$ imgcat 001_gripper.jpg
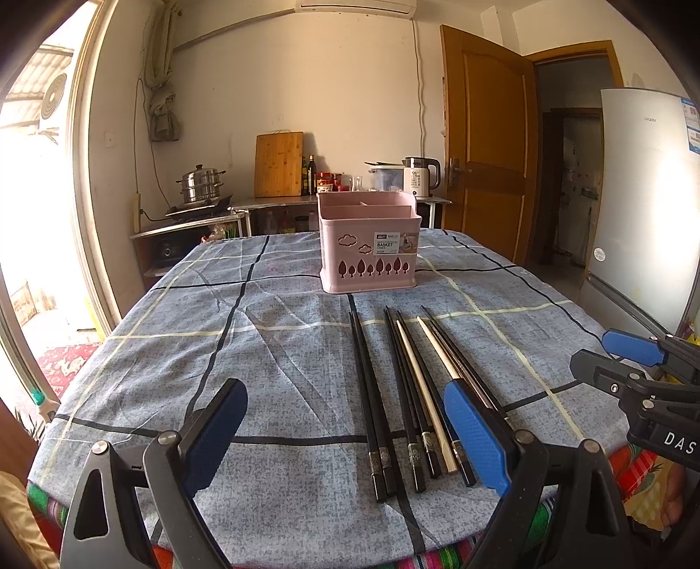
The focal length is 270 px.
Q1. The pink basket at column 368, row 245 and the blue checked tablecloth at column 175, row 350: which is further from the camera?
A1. The pink basket, it's more distant.

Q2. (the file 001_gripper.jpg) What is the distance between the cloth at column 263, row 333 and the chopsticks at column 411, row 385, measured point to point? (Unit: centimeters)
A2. About 17.4 centimetres apart.

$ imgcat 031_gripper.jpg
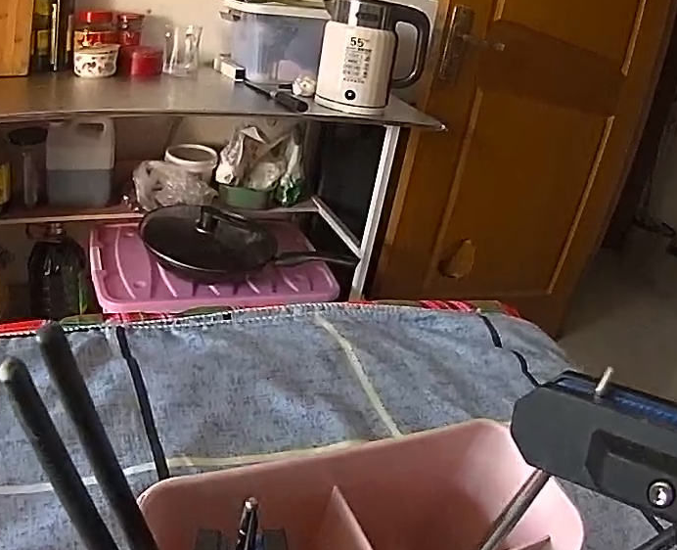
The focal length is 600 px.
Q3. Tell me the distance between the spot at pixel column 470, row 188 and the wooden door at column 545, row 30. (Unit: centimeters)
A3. Best guess: 46.0 centimetres.

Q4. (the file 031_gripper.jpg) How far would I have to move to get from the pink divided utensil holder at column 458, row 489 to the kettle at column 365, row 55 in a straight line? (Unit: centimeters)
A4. It's about 102.2 centimetres.

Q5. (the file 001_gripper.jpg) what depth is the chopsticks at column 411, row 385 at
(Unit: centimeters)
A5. 22.7 centimetres.

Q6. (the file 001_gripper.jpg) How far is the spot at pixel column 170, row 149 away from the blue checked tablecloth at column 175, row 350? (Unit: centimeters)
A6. Approximately 186.1 centimetres.

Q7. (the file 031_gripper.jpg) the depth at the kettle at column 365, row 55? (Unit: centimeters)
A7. About 111.1 centimetres.

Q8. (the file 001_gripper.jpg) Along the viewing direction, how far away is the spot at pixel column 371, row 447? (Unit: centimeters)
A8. 17.3 centimetres.

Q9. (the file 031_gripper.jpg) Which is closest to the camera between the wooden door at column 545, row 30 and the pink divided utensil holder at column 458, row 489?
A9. Looks like the pink divided utensil holder.

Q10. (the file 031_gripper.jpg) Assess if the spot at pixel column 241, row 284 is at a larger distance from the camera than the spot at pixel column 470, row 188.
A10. no

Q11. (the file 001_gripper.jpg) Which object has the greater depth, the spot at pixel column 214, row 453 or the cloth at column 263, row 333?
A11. That's the cloth at column 263, row 333.

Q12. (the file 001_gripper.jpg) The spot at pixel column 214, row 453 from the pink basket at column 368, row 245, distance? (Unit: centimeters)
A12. Just about 33.6 centimetres.

